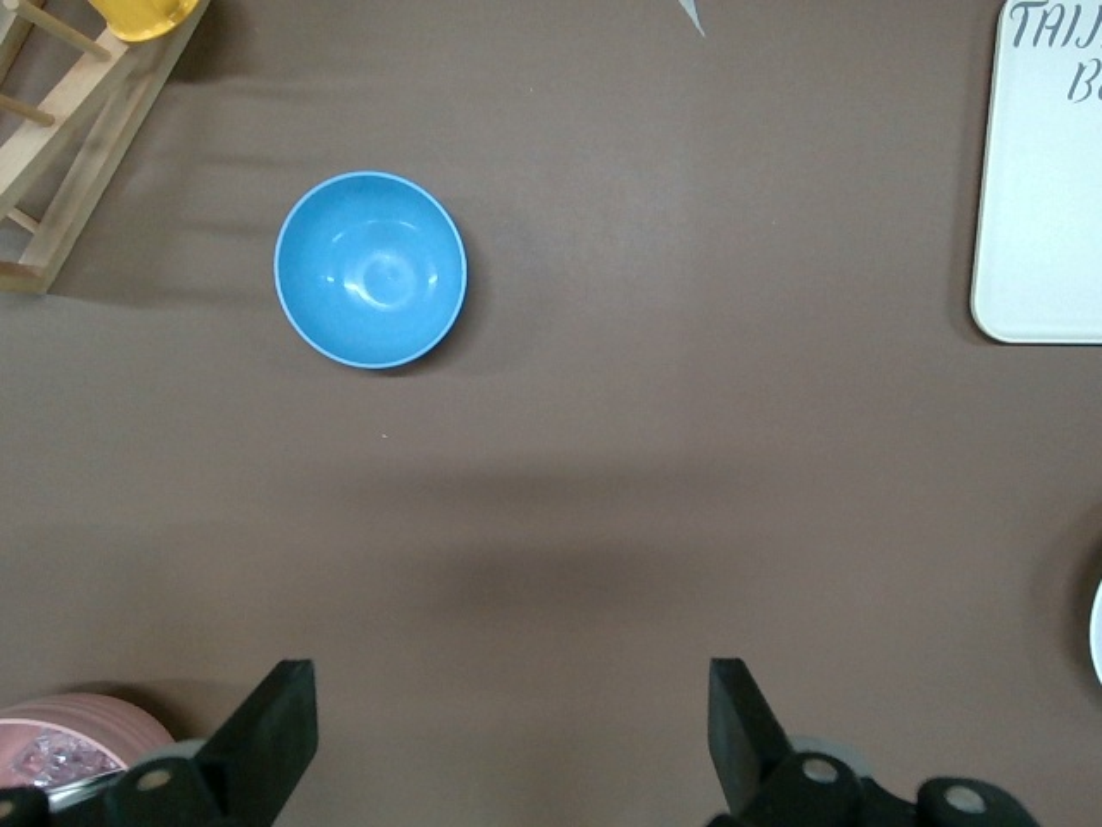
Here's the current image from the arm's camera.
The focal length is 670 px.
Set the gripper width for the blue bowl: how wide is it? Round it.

~13 centimeters

